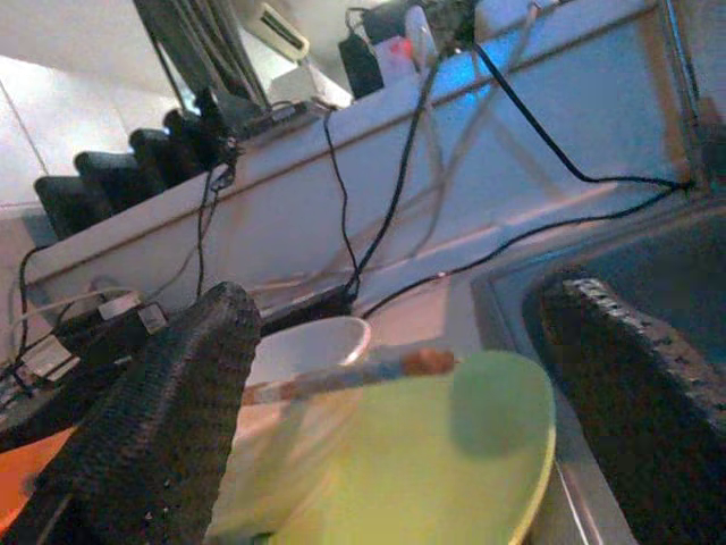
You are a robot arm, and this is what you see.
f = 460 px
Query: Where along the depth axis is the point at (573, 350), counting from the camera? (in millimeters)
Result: About 89 millimeters.
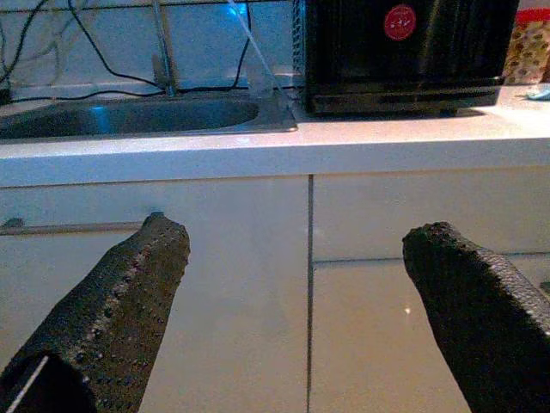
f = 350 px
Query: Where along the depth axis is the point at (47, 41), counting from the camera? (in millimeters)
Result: About 809 millimeters.
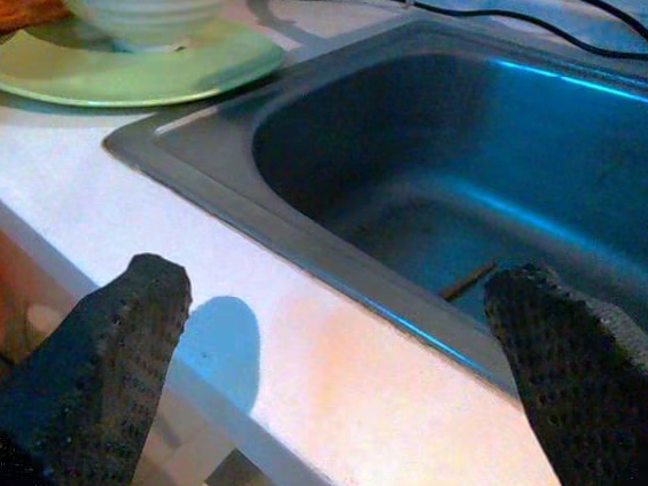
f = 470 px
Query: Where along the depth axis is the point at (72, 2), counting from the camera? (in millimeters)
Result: About 321 millimeters.
